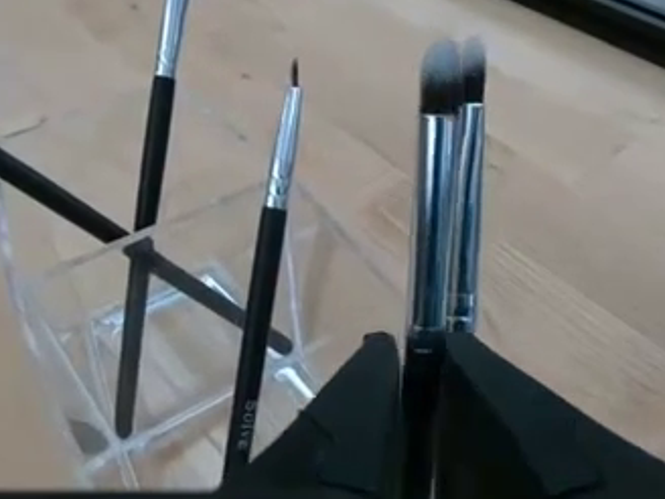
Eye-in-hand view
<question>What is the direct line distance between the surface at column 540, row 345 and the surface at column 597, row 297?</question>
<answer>approx. 32 millimetres</answer>
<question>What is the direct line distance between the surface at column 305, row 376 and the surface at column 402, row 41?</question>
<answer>approx. 221 millimetres</answer>
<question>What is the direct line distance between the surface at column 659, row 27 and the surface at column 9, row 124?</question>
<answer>approx. 330 millimetres</answer>
